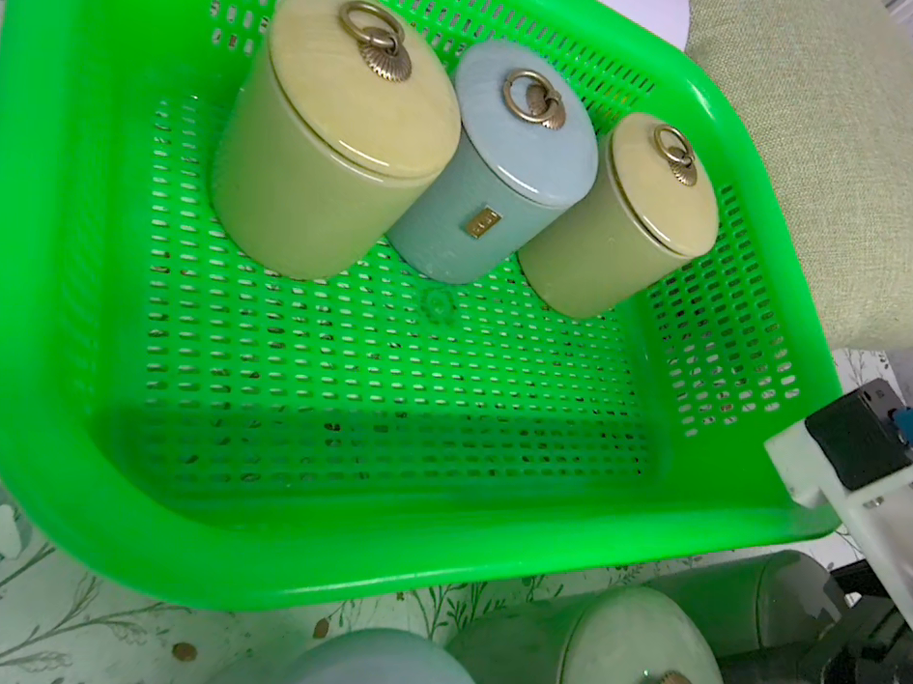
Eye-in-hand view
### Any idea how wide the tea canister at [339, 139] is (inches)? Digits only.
3.0

